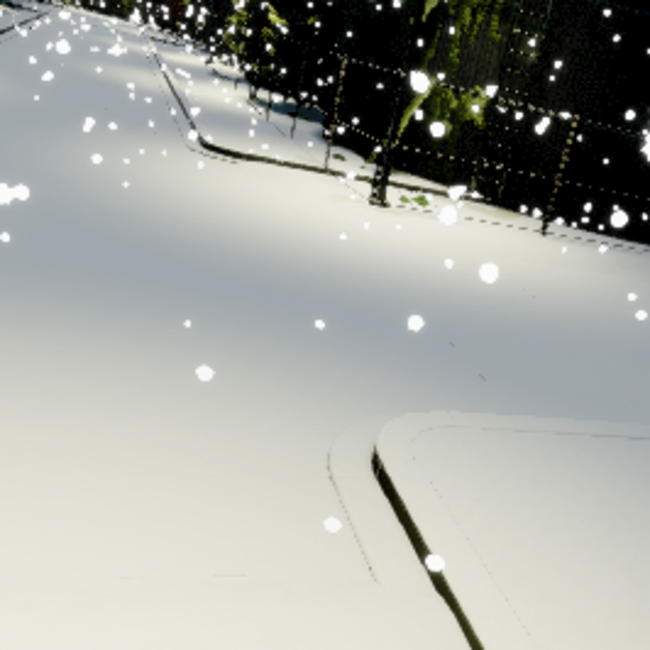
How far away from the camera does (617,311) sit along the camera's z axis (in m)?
15.1

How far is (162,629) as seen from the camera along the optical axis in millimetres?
4674

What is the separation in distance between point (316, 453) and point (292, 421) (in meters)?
0.64

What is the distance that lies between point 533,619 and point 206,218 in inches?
454

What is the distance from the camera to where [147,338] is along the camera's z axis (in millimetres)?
9281

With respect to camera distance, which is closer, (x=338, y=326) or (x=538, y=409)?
(x=538, y=409)

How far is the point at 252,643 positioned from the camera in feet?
15.2

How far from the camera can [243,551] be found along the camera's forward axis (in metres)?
5.74

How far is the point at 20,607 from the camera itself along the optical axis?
4.75m

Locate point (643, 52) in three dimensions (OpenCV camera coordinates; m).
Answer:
(9.02, -7.55, 21.79)

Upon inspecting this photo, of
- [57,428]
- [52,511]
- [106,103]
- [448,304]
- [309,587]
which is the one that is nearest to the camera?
[309,587]

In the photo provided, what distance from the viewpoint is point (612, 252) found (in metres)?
20.8

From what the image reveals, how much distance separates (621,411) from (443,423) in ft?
11.3

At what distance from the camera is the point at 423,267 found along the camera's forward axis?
1522cm

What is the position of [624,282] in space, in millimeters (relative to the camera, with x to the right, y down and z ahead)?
(7137, -978, 17945)

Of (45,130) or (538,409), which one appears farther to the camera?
(45,130)

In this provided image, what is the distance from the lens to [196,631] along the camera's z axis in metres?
4.70

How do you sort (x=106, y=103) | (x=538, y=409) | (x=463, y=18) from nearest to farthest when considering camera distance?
1. (x=538, y=409)
2. (x=463, y=18)
3. (x=106, y=103)

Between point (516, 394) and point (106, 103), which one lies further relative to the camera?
point (106, 103)

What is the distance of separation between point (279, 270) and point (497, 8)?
13985 millimetres

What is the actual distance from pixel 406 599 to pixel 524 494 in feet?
6.24

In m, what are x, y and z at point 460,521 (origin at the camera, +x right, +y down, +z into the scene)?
(1.11, 1.61, 6.12)

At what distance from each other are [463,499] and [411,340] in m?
4.68
